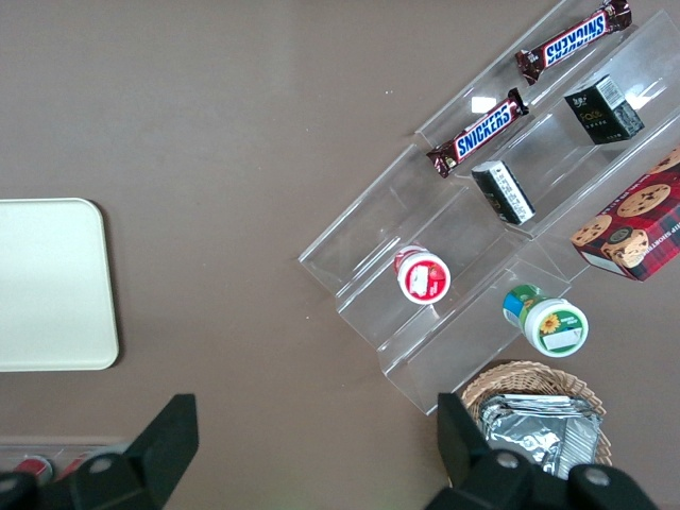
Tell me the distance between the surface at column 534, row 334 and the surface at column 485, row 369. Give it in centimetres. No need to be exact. 28 cm
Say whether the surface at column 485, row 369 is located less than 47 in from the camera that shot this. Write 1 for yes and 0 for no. 1
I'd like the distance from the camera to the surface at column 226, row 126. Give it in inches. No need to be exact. 23 in
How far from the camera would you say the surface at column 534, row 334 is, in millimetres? 378 mm
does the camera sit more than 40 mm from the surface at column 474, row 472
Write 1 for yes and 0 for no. 1
